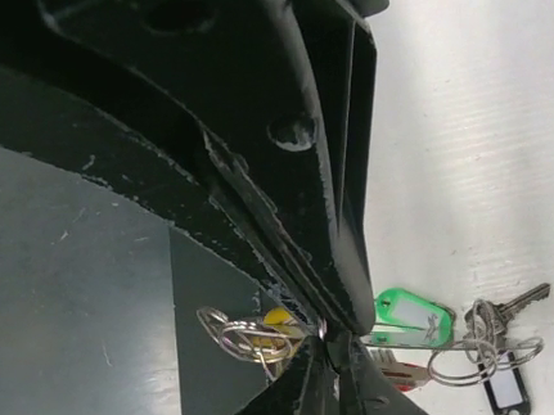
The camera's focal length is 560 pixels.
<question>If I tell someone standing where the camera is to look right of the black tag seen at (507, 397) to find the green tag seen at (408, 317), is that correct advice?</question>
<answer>no</answer>
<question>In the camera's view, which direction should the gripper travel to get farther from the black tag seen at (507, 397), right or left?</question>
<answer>left</answer>
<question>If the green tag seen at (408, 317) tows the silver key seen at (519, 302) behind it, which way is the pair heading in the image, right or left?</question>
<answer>left</answer>
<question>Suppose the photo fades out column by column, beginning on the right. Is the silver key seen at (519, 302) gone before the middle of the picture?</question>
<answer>yes</answer>
